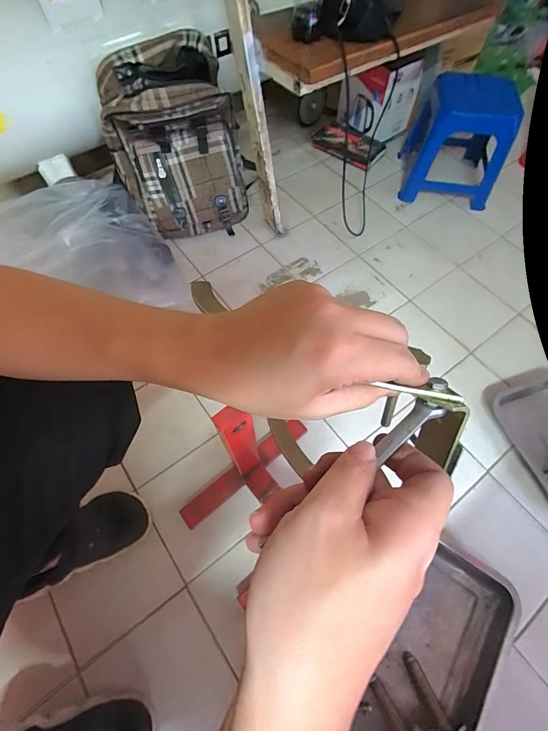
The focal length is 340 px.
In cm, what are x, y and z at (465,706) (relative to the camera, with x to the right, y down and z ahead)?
(28.8, 51.4, 51.2)

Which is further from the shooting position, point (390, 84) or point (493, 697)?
point (390, 84)

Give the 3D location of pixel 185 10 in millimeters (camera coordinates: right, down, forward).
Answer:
(-207, -833, 796)

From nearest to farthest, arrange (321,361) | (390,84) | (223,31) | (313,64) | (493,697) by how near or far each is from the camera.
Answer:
(321,361), (493,697), (313,64), (223,31), (390,84)

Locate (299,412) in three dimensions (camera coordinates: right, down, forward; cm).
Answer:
(1.4, 2.7, 19.0)

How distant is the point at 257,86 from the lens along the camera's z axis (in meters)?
0.742

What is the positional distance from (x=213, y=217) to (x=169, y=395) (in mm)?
504

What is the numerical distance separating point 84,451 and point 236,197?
785 mm

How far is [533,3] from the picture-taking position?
1.236m

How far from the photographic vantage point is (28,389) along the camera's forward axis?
1.224ft

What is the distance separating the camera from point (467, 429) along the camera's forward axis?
72.5cm

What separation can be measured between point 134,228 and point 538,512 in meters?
1.055

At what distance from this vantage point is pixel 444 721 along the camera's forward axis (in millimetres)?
495

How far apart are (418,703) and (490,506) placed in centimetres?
34.3

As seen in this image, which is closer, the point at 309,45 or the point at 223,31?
the point at 309,45

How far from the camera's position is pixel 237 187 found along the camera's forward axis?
92.4cm

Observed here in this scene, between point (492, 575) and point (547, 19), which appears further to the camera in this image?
point (547, 19)

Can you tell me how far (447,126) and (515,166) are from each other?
38.3 cm

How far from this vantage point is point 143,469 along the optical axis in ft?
2.288

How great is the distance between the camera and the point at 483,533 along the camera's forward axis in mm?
633

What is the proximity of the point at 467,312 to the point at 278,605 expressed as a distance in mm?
901

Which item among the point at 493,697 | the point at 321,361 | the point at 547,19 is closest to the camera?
the point at 321,361

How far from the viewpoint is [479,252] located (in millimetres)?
925
